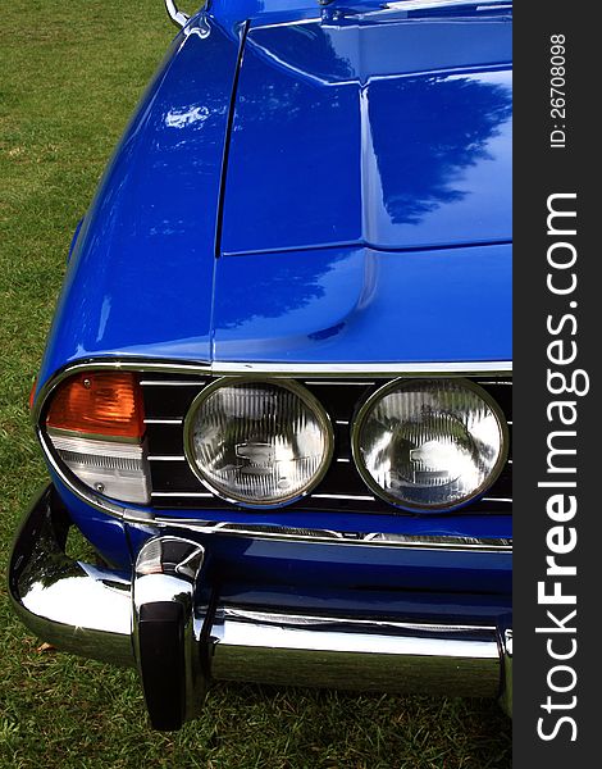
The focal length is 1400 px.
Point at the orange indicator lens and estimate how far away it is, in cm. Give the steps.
Position in the image: (99, 405)
Endpoints: (50, 405), (142, 405)
Apparent size = 142 − 50 = 92 px
Actual size ≈ 9.0 cm
Distance from the camera = focal length × actual size / apparent size = 1400 × 9.0 / 92 = 137.0 cm
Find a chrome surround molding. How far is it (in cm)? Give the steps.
Position in the image: (228, 371)
Endpoints: (36, 428), (509, 363)
Apparent size = √((509 − 36)² + (428 − 363)²) = 477 px
Actual size ≈ 44.5 cm
Distance from the camera = focal length × actual size / apparent size = 1400 × 44.5 / 477 = 130.6 cm
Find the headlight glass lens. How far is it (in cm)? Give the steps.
Position in the image: (429, 442)
Endpoints: (354, 449), (505, 437)
Apparent size = √((505 − 354)² + (449 − 437)²) = 151 px
Actual size ≈ 14.6 cm
Distance from the camera = focal length × actual size / apparent size = 1400 × 14.6 / 151 = 135.4 cm
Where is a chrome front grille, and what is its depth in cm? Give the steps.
Position in the image: (342, 465)
Endpoints: (147, 440), (511, 455)
Apparent size = √((511 − 147)² + (455 − 440)²) = 364 px
Actual size ≈ 35.6 cm
Distance from the camera = focal length × actual size / apparent size = 1400 × 35.6 / 364 = 136.9 cm
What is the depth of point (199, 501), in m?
1.392
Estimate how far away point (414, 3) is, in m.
1.951
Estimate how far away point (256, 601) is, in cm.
139.7
